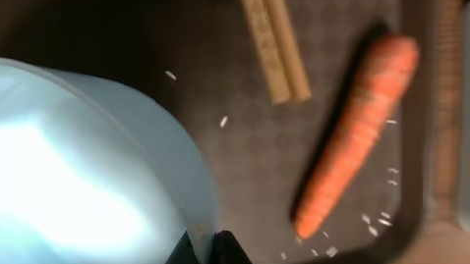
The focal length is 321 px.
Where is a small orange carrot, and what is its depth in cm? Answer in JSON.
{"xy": [359, 127], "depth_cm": 17.6}
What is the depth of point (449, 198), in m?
0.23
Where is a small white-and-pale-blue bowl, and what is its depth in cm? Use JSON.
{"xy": [36, 182], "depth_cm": 13.7}
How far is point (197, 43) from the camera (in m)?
0.17
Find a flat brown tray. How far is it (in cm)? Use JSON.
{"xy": [281, 182], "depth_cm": 19.7}
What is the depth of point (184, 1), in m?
0.17
